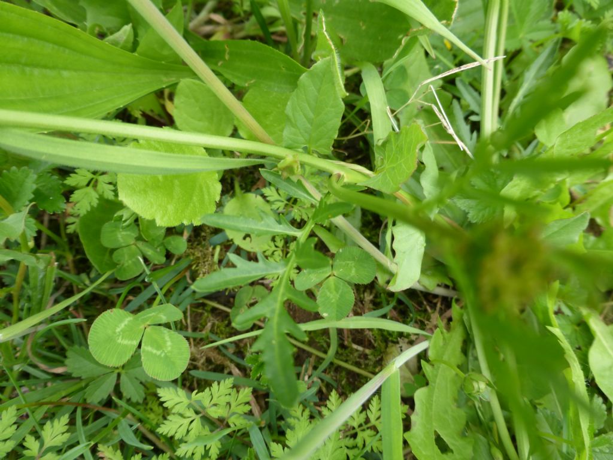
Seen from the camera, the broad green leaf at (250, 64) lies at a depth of 0.203 metres.
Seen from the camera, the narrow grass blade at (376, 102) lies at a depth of 0.196 metres.
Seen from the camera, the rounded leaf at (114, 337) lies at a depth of 0.194 metres.
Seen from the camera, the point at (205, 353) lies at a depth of 0.220 metres.
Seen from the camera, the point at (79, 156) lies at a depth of 0.147 metres.
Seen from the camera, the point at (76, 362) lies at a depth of 0.205 metres.
